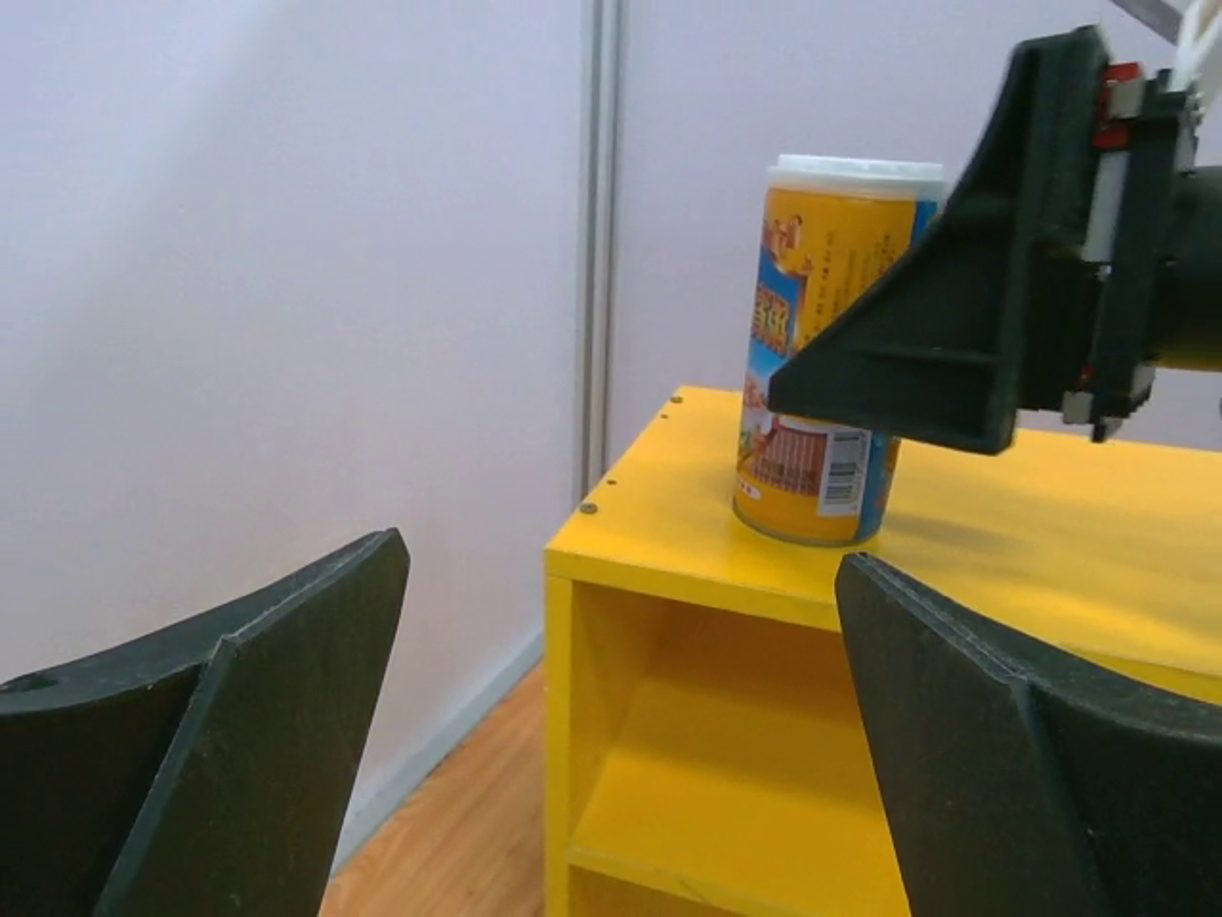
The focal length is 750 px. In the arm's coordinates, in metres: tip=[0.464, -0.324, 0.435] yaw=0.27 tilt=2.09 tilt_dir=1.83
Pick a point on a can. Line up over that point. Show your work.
Can: pixel (842, 218)
Spot straight below the gripper: (617, 820)
Offset right in the picture: about 0.075 m
Offset up in the picture: about 0.136 m
Picture right, in the arm's axes = (cos(yaw), sin(yaw)) = (cos(0.27), sin(0.27)) = (0.964, 0.267)
Picture up, in the arm's axes = (-sin(yaw), cos(yaw)) = (-0.267, 0.964)
Move = offset right * picture right + offset up * picture up = 0.075 * (0.964, 0.267) + 0.136 * (-0.267, 0.964) = (0.036, 0.151) m
Target = tip + move = (0.464, -0.324) + (0.036, 0.151) = (0.500, -0.173) m
Length of the move = sqrt(0.036^2 + 0.151^2) = 0.155 m
Lined up before the move (within 0.02 m)? 0.155 >= 0.02, so no
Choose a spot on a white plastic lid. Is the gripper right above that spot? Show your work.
White plastic lid: pixel (892, 180)
Spot straight below the gripper: (617, 820)
Offset right in the picture: about 0.089 m
Offset up in the picture: about 0.134 m
Picture right, in the arm's axes = (cos(yaw), sin(yaw)) = (cos(0.27), sin(0.27)) = (0.964, 0.267)
Picture up, in the arm's axes = (-sin(yaw), cos(yaw)) = (-0.267, 0.964)
Move = offset right * picture right + offset up * picture up = 0.089 * (0.964, 0.267) + 0.134 * (-0.267, 0.964) = (0.050, 0.153) m
Target = tip + move = (0.464, -0.324) + (0.050, 0.153) = (0.514, -0.171) m
Length of the move = sqrt(0.050^2 + 0.153^2) = 0.161 m
Lined up (within 0.02 m)? 0.161 >= 0.02, so no
